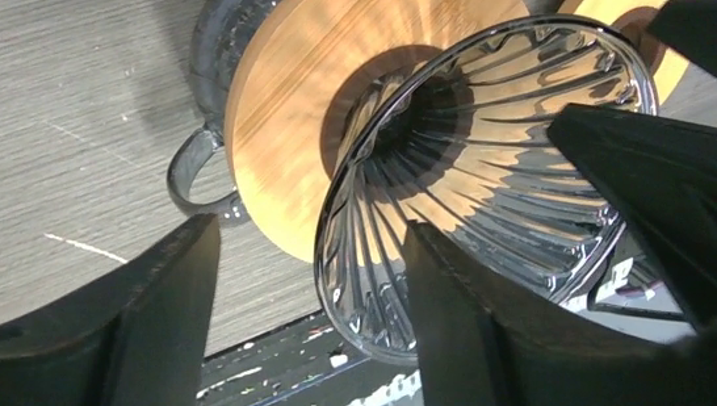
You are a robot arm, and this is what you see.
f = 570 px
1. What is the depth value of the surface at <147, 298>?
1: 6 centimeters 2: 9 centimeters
2
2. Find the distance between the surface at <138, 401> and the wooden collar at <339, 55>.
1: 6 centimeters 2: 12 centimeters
2
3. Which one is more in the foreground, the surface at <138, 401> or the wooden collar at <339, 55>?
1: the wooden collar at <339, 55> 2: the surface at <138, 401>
2
